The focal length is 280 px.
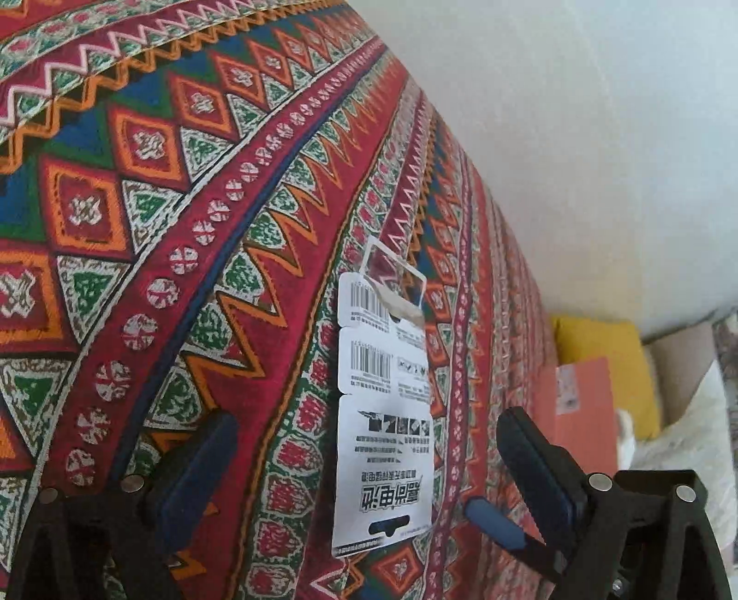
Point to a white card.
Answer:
(385, 443)

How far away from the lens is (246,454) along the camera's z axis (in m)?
0.088

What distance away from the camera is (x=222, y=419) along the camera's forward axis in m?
0.085

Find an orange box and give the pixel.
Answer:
(581, 406)

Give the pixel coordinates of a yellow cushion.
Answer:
[615,365]

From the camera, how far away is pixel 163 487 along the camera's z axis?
0.054m

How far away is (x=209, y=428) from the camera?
0.080 m

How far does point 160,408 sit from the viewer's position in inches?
2.96

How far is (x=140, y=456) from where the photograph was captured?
0.064 meters

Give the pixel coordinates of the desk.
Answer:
(139, 194)

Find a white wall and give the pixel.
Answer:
(577,139)
